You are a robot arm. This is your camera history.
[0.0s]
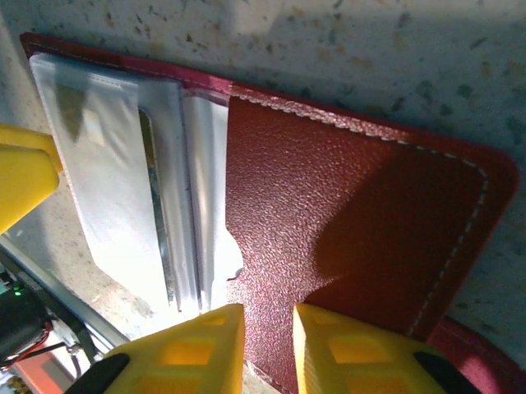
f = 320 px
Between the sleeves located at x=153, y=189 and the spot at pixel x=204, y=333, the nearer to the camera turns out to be the spot at pixel x=204, y=333.
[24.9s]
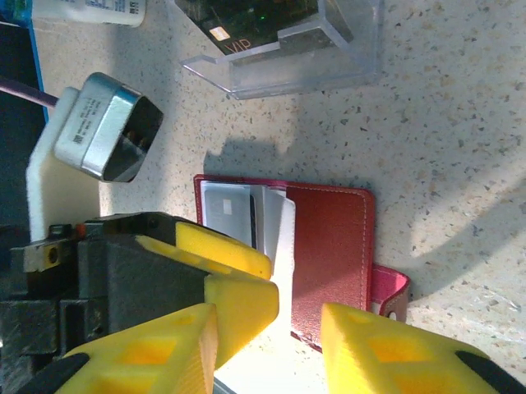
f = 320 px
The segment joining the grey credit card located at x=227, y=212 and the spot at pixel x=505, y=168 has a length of 6 inches.
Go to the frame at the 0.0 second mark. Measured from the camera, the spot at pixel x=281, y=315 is 4 inches away.
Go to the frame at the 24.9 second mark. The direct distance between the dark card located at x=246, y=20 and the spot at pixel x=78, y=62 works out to 15 inches.
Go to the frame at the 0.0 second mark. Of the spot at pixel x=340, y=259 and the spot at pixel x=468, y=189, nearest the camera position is the spot at pixel x=468, y=189.
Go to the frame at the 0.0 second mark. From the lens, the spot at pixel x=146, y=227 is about 4 inches away.
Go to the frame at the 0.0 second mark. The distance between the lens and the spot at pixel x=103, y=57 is 4 inches.
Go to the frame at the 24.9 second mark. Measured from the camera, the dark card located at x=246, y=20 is 7 inches away.
